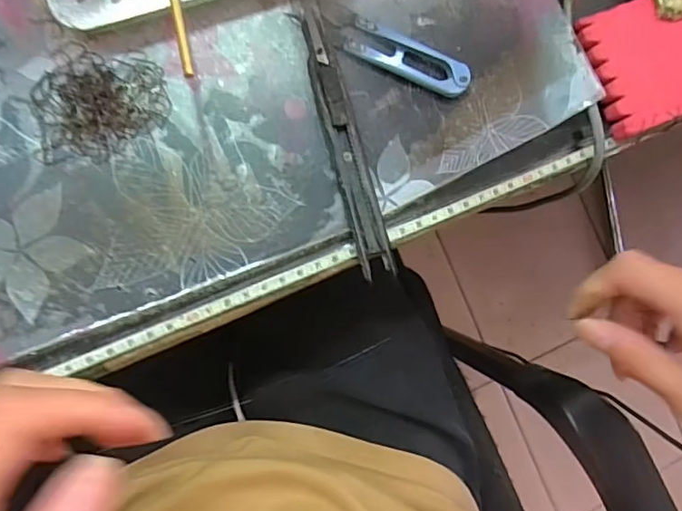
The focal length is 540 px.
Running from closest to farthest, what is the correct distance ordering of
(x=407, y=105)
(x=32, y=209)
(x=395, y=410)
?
(x=32, y=209), (x=407, y=105), (x=395, y=410)

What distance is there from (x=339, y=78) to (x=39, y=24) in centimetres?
15.2

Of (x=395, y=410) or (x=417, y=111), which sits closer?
(x=417, y=111)

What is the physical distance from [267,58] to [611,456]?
1.065 ft

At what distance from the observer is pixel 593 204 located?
3.336 feet

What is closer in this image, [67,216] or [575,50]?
[67,216]

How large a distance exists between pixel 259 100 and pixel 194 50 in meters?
0.04

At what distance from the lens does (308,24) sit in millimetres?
281

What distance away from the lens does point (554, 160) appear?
0.31 m

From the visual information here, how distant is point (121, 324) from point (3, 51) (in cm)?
14.7

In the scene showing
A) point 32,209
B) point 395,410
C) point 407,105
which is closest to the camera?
point 32,209

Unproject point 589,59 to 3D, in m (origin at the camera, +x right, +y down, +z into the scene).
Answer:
(0.140, -0.111, 0.300)

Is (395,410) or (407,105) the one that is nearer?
(407,105)

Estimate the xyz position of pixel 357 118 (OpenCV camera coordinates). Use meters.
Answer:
(0.009, -0.075, 0.290)

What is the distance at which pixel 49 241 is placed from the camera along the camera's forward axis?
26.3cm

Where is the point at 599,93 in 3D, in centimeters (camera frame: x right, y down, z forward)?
(14.3, -9.0, 29.5)

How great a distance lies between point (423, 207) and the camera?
296 millimetres

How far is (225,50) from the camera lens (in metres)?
0.28

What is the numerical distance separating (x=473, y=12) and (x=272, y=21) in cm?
11.6

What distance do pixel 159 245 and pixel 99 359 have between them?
0.06m

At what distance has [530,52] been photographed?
0.31 meters

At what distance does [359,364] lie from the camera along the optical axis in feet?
1.24

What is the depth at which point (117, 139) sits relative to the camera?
0.27m
